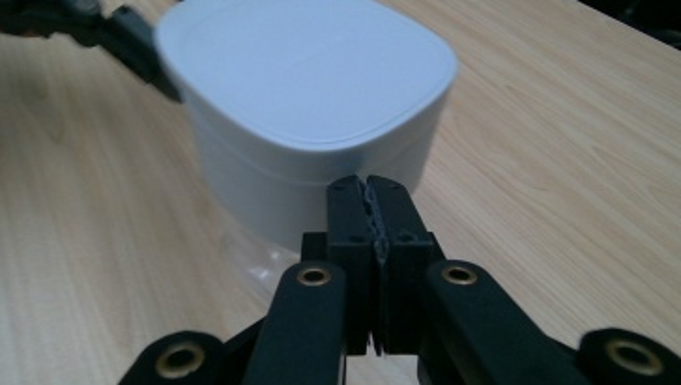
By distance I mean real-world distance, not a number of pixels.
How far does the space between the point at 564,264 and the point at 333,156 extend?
0.17 metres

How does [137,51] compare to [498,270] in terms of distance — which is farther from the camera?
[498,270]

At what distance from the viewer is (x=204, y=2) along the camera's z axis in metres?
0.15

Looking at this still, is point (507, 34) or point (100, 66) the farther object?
point (507, 34)

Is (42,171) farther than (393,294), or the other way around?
(42,171)

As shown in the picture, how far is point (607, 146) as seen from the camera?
0.28m

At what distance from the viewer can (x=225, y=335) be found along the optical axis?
17.9 centimetres

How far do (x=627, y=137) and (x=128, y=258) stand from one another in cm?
32.4

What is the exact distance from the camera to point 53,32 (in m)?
0.14

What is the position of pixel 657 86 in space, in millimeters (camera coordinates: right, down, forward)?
(253, -85, 327)

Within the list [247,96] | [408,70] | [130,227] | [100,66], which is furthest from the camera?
[100,66]

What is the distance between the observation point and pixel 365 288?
3.12 inches

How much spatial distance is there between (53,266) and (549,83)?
13.74 inches

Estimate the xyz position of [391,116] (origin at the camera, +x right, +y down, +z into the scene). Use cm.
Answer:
(1.4, -2.1, 11.5)

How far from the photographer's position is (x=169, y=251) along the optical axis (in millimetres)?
202

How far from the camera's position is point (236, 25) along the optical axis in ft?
0.47

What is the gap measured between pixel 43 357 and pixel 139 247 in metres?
0.06

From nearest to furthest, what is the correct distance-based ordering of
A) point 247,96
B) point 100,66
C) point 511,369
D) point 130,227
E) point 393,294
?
point 511,369
point 393,294
point 247,96
point 130,227
point 100,66

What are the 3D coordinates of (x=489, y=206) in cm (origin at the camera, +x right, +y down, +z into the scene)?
(8.5, 0.8, 23.7)

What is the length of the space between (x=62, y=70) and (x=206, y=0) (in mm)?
194

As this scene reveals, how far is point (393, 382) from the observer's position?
0.569ft

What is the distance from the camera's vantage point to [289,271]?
72mm

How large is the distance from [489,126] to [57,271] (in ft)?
0.88
